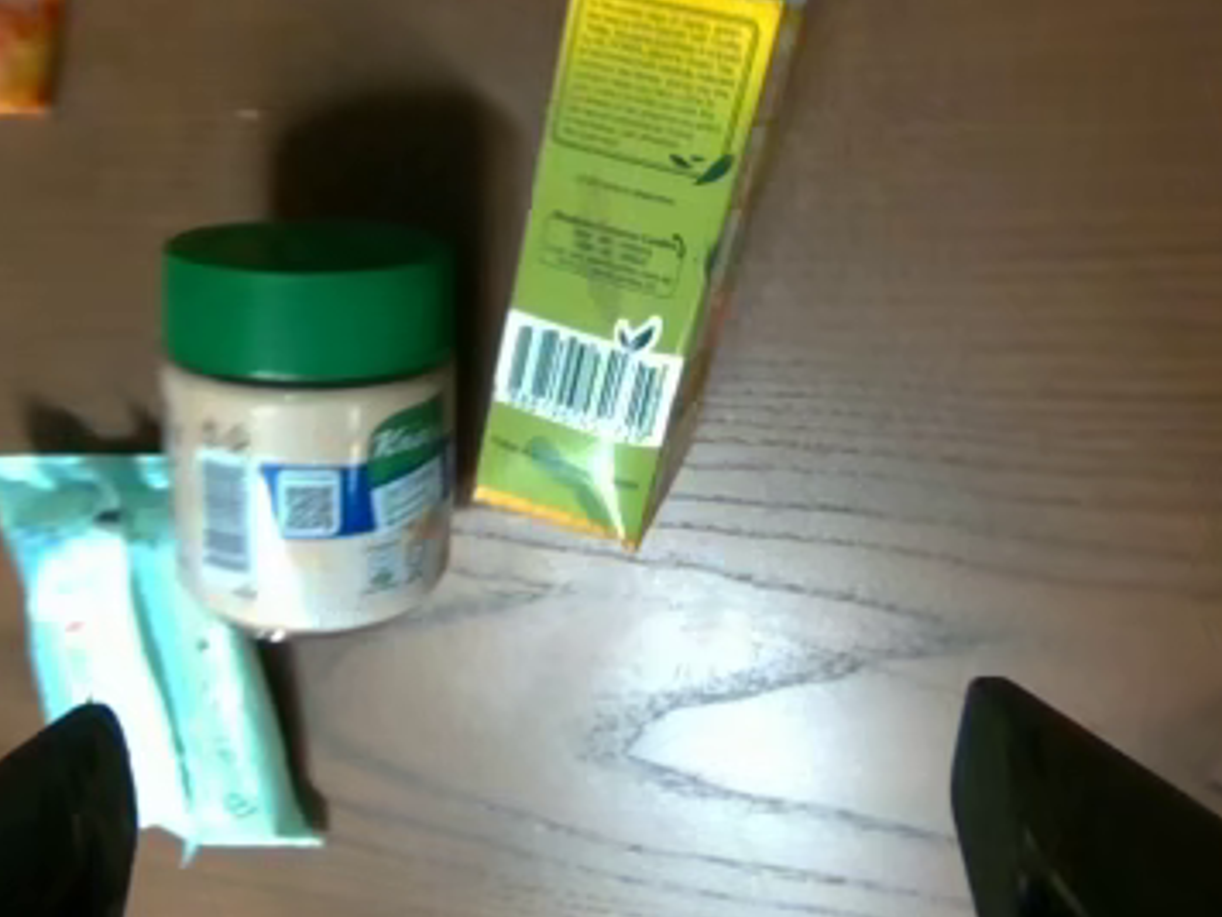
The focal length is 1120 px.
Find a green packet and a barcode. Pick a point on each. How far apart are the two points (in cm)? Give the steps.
Green packet: at (132, 647), depth ≈ 30.8 cm
Barcode: at (595, 386), depth ≈ 21.9 cm
Difference in the image plane ≈ 14.2 cm
Depth difference = 30.8 − 21.9 = 8.9 cm
Total distance = √(difference in the image plane² + depth difference²) = √(14.2² + 8.9²) = 16.8 cm
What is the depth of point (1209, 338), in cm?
24.1
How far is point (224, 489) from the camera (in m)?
0.24
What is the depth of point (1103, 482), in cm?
25.5
